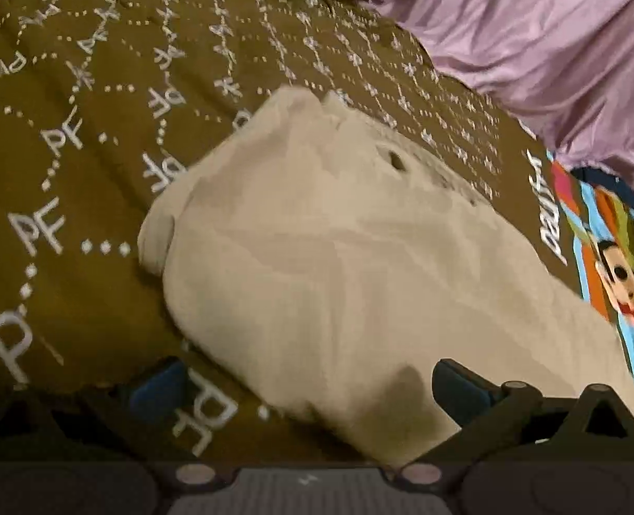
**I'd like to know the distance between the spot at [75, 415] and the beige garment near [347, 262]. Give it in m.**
0.124m.

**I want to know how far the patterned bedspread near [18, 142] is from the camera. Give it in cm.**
15.4cm.

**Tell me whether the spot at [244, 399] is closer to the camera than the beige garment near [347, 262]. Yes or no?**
Yes.

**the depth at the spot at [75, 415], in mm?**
75mm.

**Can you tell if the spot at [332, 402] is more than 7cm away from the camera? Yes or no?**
Yes.

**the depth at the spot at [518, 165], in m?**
0.680m.

